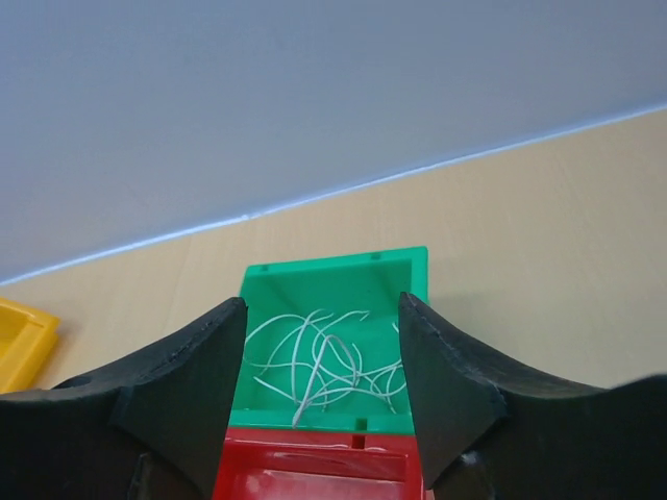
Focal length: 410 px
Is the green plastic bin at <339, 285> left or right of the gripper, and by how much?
0.8 cm right
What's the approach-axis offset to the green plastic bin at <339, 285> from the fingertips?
10.0 cm
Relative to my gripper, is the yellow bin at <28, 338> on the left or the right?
Left
